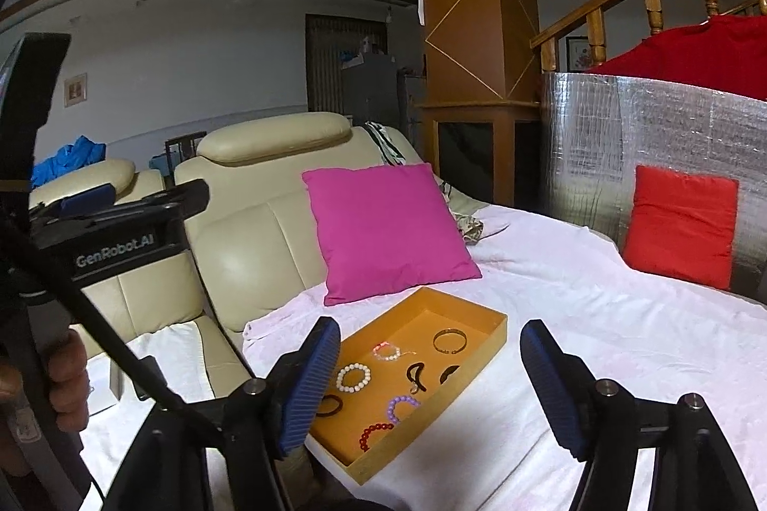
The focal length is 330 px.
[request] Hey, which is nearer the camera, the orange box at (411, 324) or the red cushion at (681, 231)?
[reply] orange box
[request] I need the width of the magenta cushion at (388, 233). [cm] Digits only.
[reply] 35.5
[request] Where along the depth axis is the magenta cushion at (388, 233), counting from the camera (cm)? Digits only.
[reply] 77.7
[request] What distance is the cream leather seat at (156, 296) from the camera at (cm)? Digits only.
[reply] 61.4
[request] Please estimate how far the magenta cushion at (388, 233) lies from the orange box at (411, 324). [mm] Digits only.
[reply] 239
